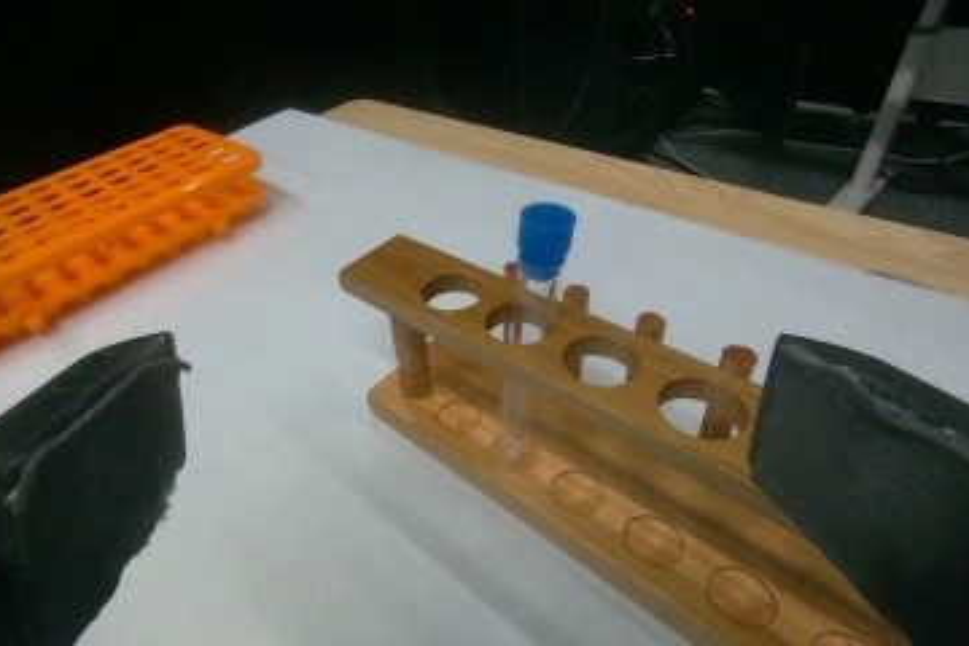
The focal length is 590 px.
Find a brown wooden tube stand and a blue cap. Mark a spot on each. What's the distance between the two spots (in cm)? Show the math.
Brown wooden tube stand: pixel (639, 491), depth ≈ 21.9 cm
Blue cap: pixel (547, 219), depth ≈ 16.7 cm
Gap across the image ≈ 10.4 cm
Depth gap = 21.9 - 16.7 = 5.2 cm
Straight-line distance = √(gap across the image² + depth gap²) = √(10.4² + 5.2²) = 11.6 cm
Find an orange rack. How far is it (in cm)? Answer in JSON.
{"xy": [30, 251], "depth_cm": 35.7}
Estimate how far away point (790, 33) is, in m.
1.375
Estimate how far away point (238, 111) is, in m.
1.272
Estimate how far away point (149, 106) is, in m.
1.067
